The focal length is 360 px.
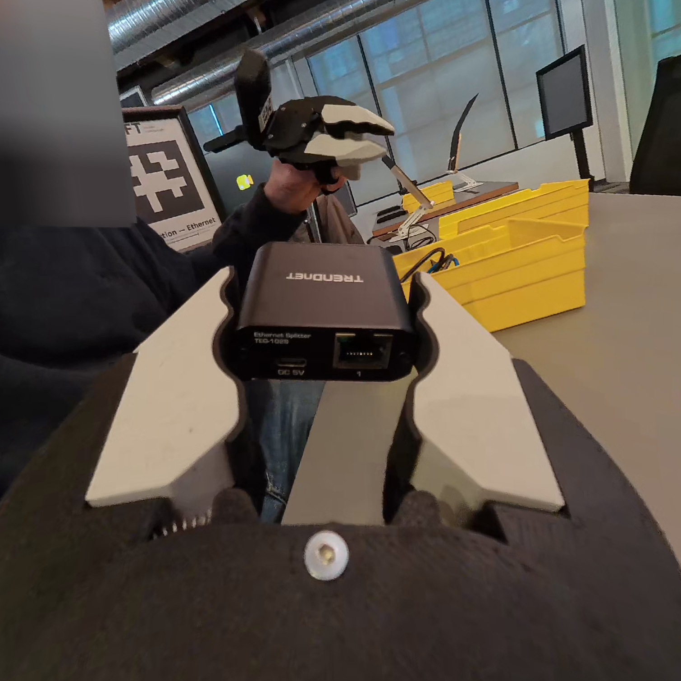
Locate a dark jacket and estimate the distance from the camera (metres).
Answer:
(56, 295), 0.268 metres

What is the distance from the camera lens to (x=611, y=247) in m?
0.631

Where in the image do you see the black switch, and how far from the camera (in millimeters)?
[323, 309], 108 millimeters

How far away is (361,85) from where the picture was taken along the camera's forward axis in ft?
14.998

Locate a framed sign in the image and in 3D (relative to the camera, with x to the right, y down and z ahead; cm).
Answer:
(168, 183), at (-36.4, -33.6, 71.9)

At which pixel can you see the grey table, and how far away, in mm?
(641, 342), 368 mm

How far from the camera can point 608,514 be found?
64 mm

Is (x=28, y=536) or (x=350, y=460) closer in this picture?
(x=28, y=536)

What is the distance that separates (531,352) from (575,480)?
1.265ft

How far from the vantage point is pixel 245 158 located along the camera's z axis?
149.23 inches

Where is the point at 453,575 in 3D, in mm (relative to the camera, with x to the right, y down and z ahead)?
(15, 30, 52)

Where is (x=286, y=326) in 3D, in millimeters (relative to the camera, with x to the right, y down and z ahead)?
(-15, -5, 102)

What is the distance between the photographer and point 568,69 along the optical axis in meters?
1.472

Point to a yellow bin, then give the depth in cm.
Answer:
[524, 276], 43.8 cm

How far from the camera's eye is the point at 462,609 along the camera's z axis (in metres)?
0.049

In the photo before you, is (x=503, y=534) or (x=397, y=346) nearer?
(x=503, y=534)

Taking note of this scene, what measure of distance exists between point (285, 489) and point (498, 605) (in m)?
0.361

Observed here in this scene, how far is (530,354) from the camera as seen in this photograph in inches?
16.10

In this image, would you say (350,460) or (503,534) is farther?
(350,460)

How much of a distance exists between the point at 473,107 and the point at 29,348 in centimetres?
563.2

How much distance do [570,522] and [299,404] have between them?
1.440 feet

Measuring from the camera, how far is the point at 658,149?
1.206m
